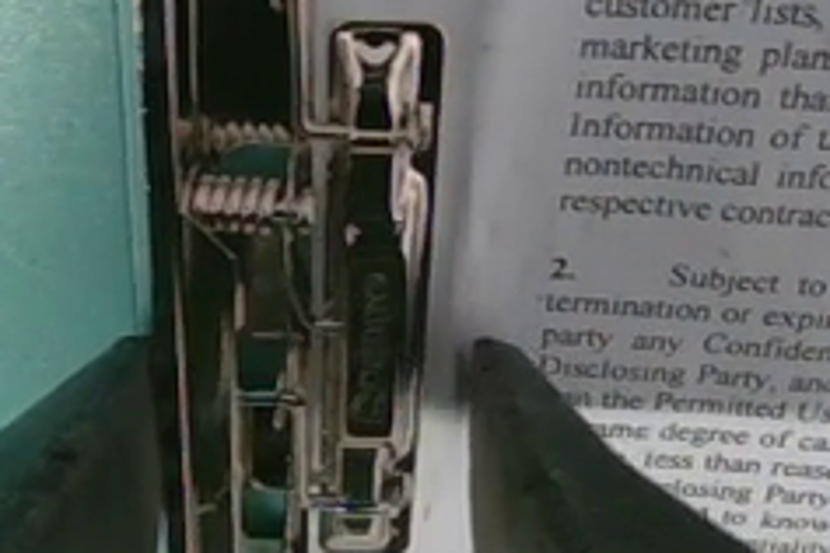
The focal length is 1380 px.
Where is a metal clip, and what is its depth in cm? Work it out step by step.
Pixel: (292, 180)
Opposite edges: (160, 280), (426, 267)
Span in the image = √((426 − 160)² + (280 − 267)²) = 266 px
Real span ≈ 2.6 cm
Depth = focal length × real span / span in the image = 1380 × 2.6 / 266 = 13.5 cm
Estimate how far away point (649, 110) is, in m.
0.131
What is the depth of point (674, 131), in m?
0.132
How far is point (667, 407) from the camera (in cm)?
15.1
